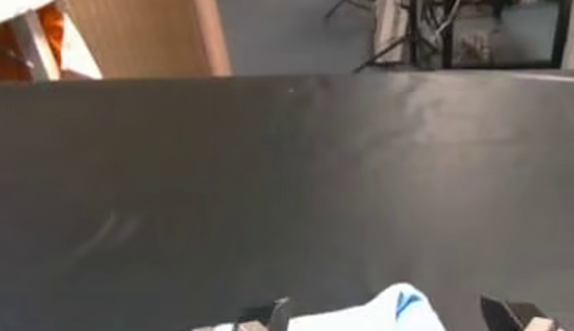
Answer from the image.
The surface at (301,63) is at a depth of 282.1 cm.
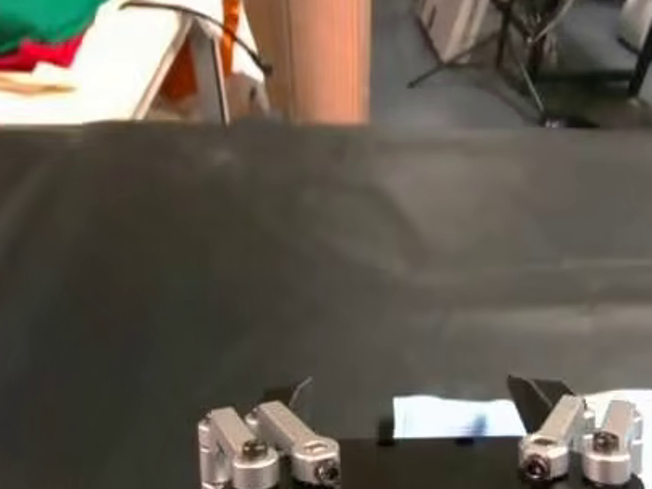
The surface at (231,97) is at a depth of 103.7 cm.
